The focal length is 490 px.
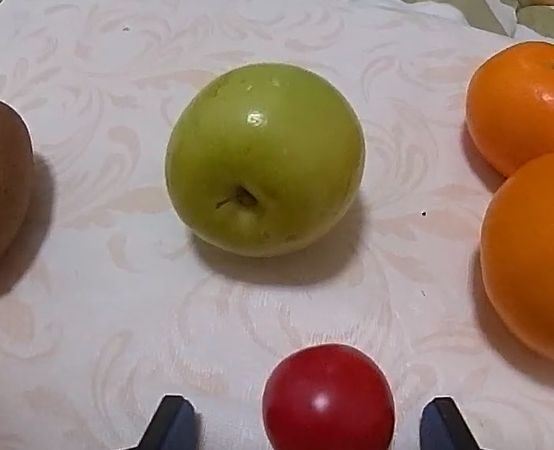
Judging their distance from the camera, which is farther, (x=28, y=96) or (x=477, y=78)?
(x=28, y=96)

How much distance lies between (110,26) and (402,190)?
168mm

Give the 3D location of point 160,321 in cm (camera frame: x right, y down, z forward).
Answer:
(-3.4, 2.7, 13.7)

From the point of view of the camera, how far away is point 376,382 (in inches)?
4.15

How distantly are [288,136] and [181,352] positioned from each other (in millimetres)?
65

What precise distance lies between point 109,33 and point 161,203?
11.8 centimetres

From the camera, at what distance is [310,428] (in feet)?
0.320

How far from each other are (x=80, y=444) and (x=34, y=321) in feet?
0.141

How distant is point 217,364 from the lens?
0.427 ft

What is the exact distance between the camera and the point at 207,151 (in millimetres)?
118

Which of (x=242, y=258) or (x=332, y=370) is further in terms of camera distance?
(x=242, y=258)

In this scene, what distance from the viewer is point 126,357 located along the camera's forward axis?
0.432 feet

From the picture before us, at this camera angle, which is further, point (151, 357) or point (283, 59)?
point (283, 59)

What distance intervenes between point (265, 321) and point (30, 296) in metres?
0.077

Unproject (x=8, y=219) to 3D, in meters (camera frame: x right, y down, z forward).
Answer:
(-0.084, -0.004, 0.137)

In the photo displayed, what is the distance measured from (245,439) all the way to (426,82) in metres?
0.155

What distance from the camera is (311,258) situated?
0.148m

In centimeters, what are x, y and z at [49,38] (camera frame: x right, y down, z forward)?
(-12.0, -10.1, 22.6)

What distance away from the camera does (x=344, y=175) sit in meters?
0.122

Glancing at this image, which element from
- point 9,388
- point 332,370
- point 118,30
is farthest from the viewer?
point 118,30

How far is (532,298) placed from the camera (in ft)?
0.346

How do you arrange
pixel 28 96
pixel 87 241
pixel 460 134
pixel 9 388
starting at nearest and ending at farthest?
pixel 9 388, pixel 87 241, pixel 460 134, pixel 28 96

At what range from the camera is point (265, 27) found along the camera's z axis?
0.217 metres
